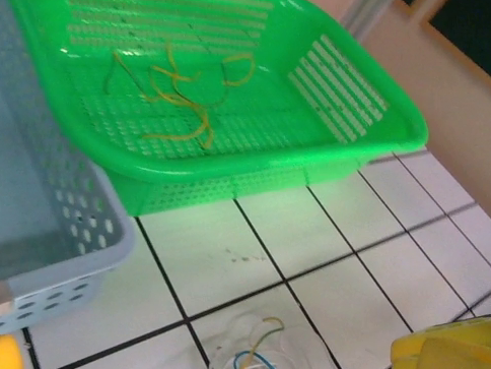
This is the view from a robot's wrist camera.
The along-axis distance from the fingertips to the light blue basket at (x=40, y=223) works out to 17.7 cm.
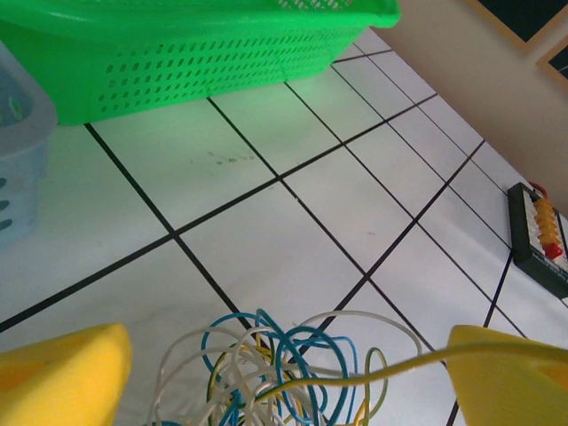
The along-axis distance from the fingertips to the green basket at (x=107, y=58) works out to 11.8 cm.
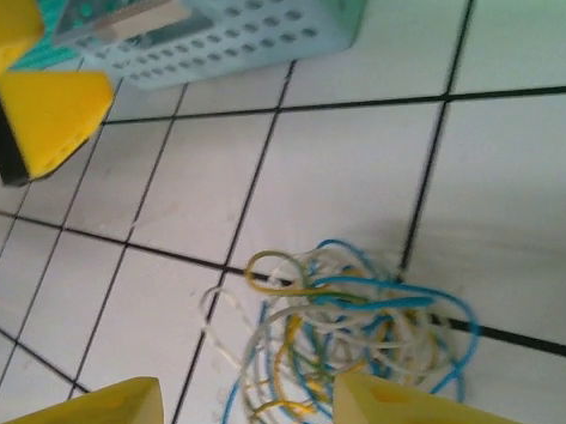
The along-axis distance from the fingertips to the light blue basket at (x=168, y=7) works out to 19.7 cm.
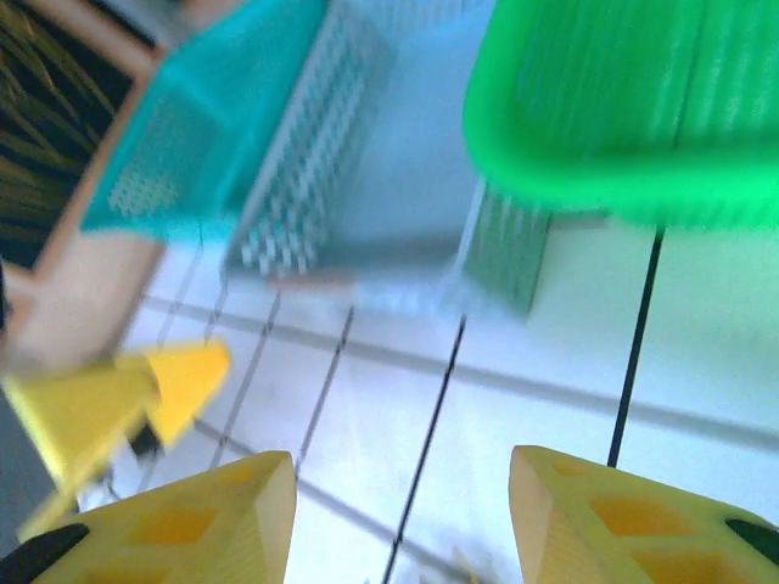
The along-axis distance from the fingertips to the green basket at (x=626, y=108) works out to 22.1 cm.
